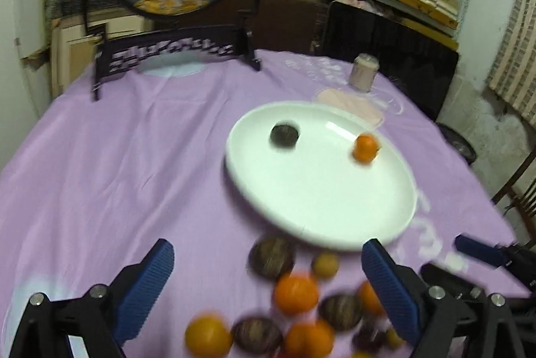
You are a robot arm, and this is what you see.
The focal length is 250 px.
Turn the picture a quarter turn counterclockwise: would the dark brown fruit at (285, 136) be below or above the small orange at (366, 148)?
Below
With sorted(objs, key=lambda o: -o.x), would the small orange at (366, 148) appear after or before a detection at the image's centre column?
Before
